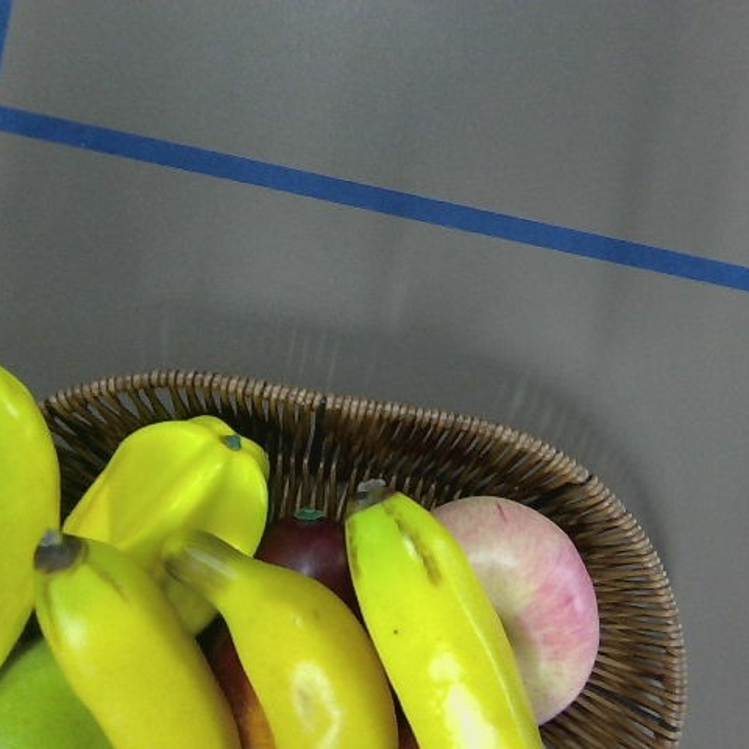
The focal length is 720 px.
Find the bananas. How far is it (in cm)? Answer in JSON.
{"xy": [426, 626], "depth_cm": 20.8}
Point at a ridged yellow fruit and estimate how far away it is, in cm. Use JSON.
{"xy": [178, 476], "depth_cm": 24.7}
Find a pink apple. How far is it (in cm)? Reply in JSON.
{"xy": [543, 599], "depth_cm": 24.2}
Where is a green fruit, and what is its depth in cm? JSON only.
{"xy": [28, 710], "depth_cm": 24.5}
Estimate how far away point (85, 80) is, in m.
0.298
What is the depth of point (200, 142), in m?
0.302
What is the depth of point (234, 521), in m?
0.254
